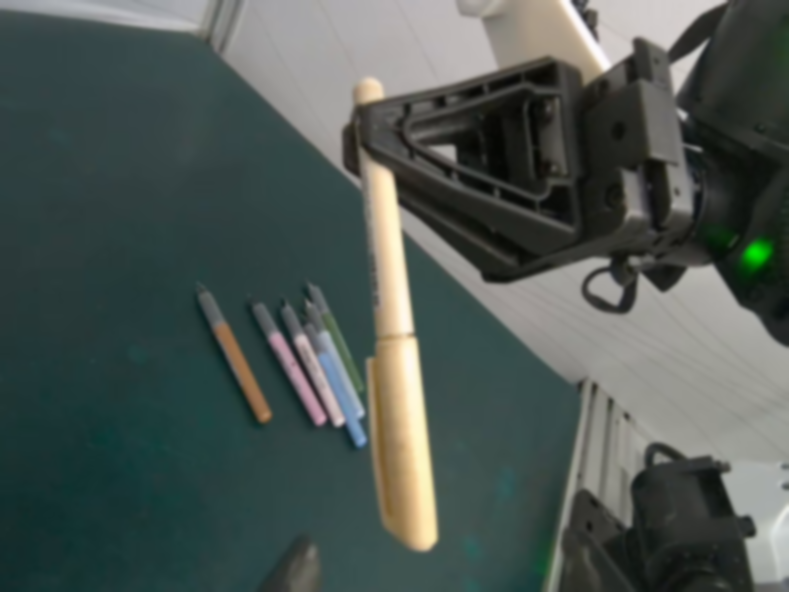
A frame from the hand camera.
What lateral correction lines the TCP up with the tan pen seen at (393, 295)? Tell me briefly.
About 0.5 in left, I think.
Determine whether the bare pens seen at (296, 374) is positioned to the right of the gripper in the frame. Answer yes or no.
no
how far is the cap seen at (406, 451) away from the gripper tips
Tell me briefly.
1.5 in.
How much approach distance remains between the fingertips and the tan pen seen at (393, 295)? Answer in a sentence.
The tan pen seen at (393, 295) is 2.5 in ahead.
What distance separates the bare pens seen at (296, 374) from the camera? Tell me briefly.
14.8 in.
